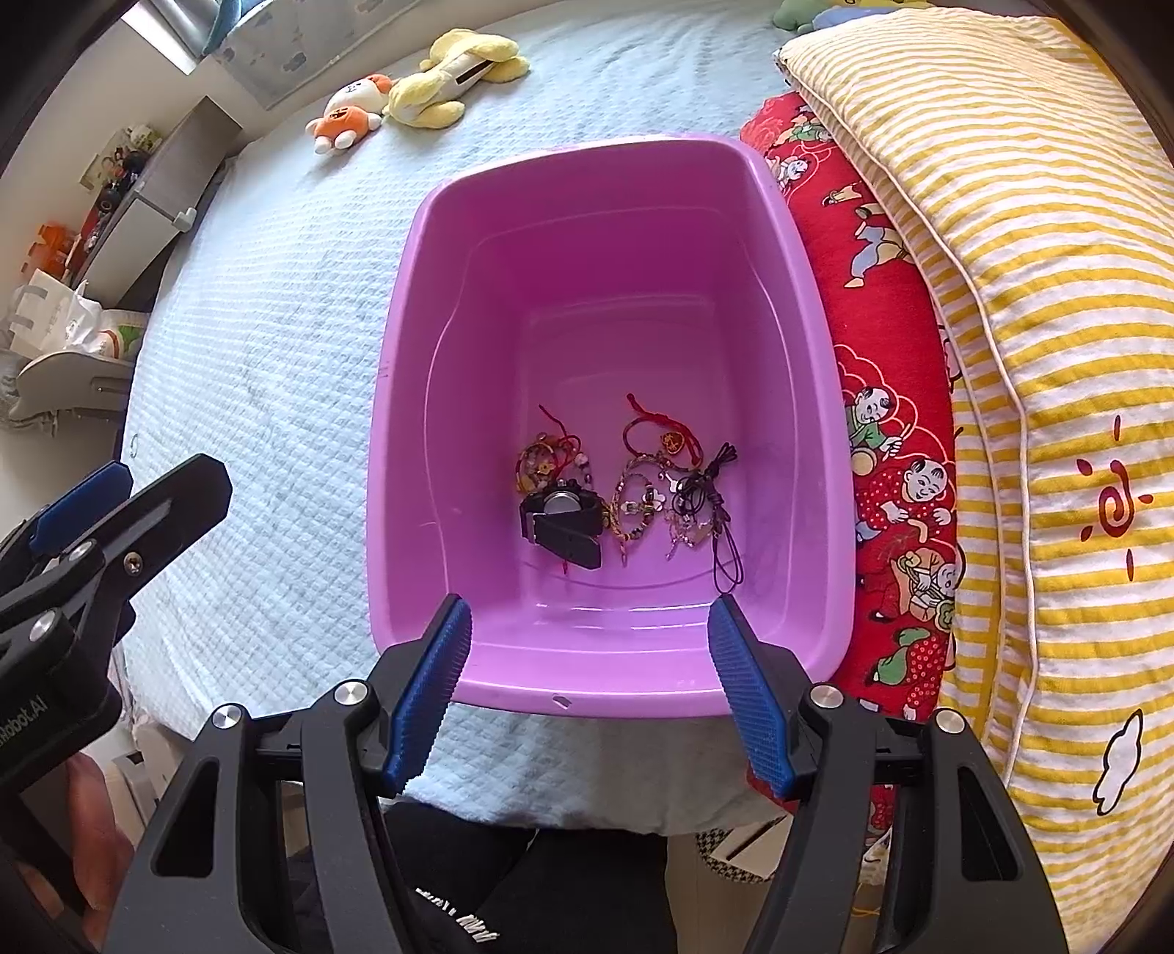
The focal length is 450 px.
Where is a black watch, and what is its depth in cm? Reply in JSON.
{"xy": [562, 516], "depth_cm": 34.3}
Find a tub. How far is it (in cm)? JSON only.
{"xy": [412, 366], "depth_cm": 26.3}
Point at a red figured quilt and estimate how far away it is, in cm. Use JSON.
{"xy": [880, 366], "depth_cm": 18.6}
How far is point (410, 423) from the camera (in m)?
0.263
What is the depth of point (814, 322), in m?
0.201
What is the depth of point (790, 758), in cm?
6.4
